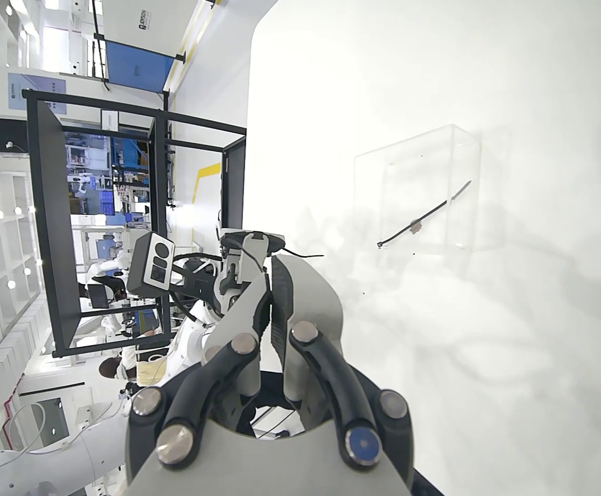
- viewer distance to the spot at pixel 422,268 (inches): 10
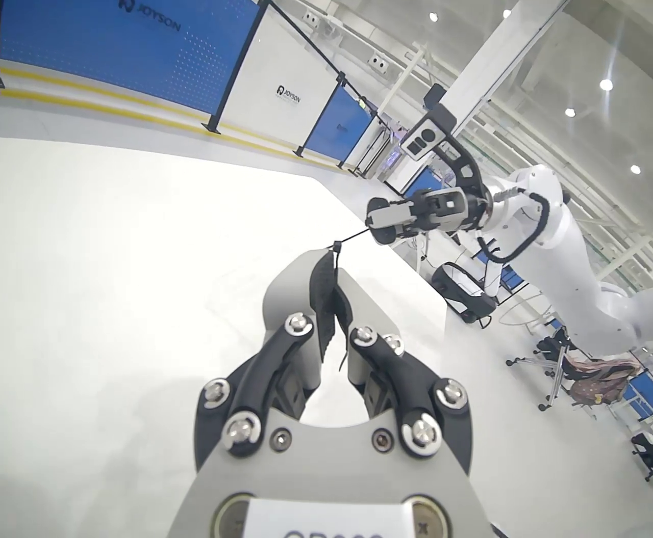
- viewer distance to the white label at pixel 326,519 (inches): 2
